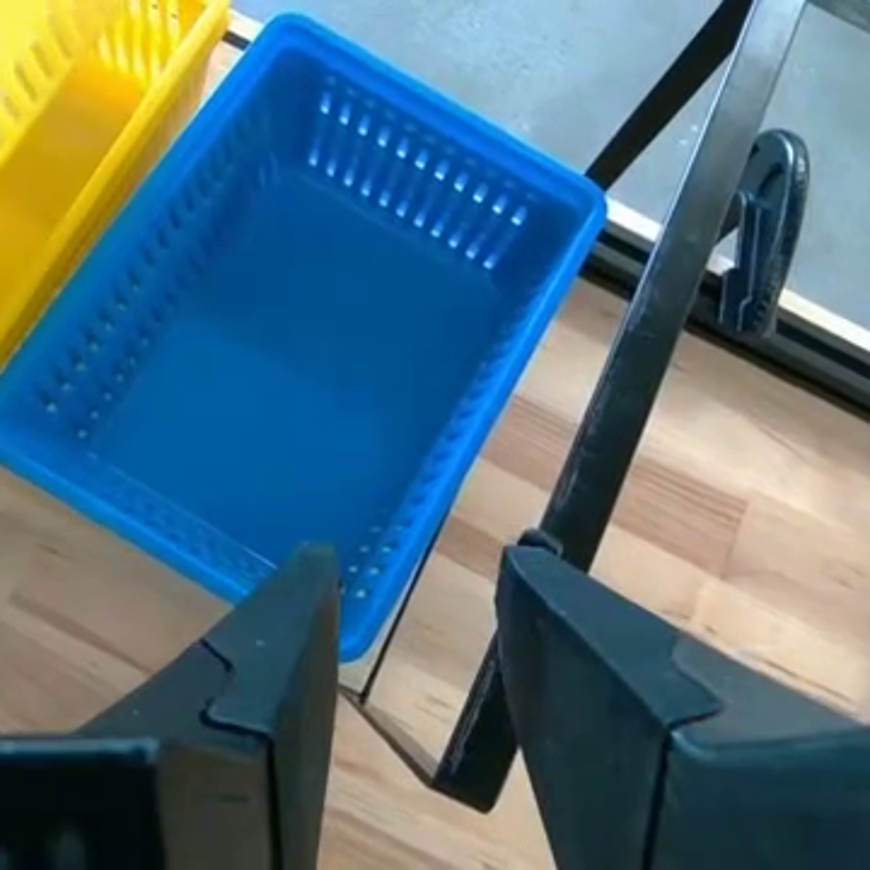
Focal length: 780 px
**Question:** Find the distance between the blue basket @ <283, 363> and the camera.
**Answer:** about 11.2 in

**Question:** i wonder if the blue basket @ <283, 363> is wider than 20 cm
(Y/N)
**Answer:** N

